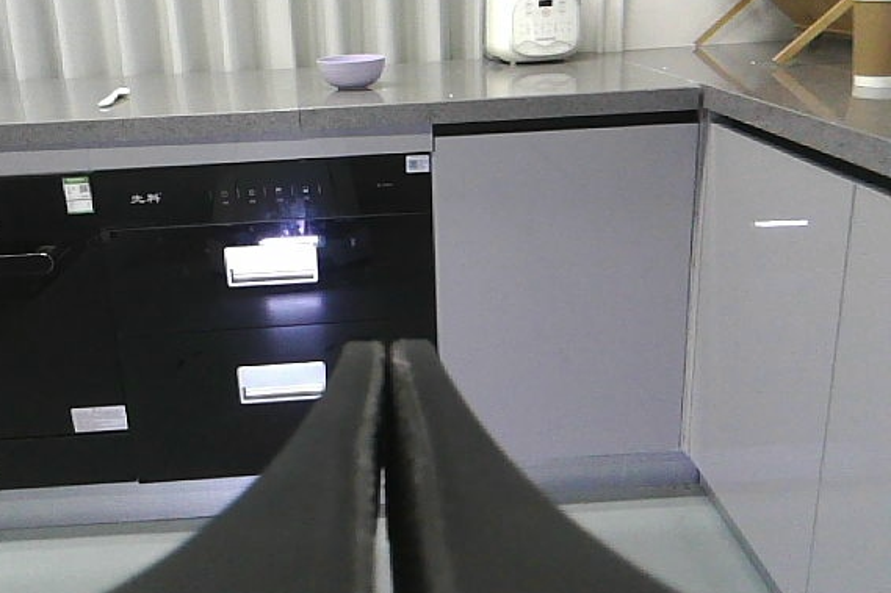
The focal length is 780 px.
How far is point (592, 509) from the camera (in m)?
1.52
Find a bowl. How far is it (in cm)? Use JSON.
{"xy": [346, 71], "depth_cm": 142.9}
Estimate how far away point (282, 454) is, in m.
0.08
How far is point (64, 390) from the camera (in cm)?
143.8
